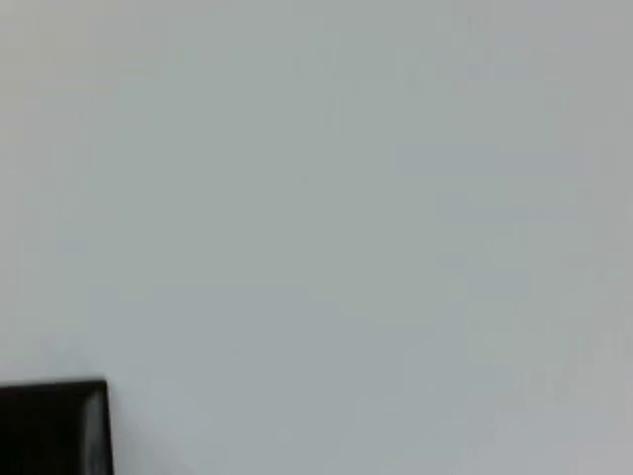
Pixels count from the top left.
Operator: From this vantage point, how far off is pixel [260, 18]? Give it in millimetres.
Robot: 544 millimetres
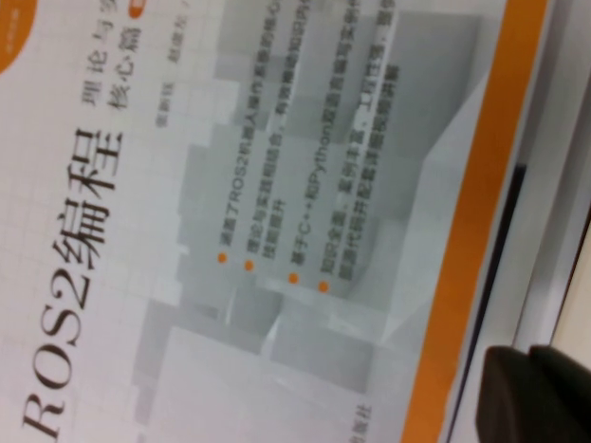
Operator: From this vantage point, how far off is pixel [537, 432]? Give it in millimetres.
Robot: 83 millimetres
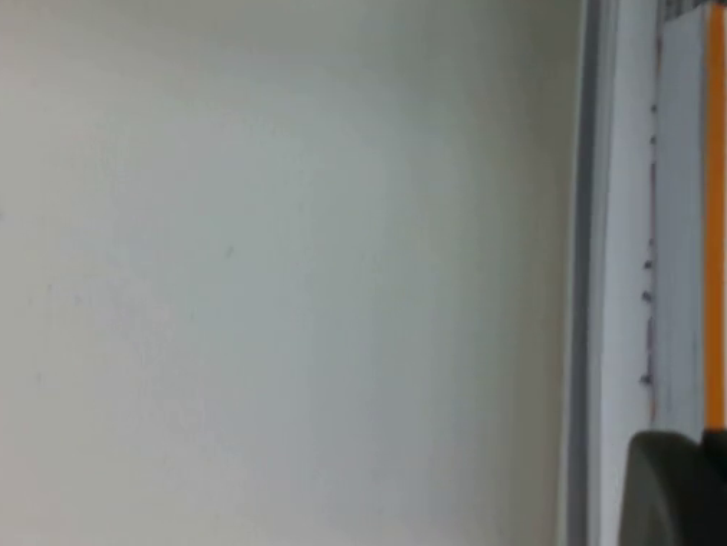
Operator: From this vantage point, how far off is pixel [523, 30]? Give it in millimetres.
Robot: 305 millimetres
